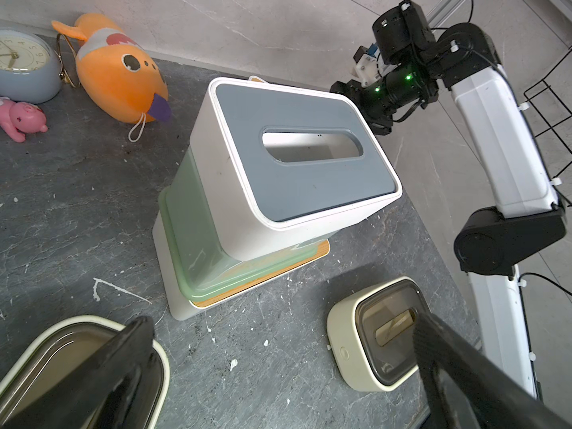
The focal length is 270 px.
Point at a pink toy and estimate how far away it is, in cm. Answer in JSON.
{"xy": [13, 115], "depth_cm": 32.2}
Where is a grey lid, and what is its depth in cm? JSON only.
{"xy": [296, 186], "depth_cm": 19.5}
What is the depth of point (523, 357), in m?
0.368
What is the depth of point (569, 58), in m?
0.565
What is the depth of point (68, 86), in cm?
40.2
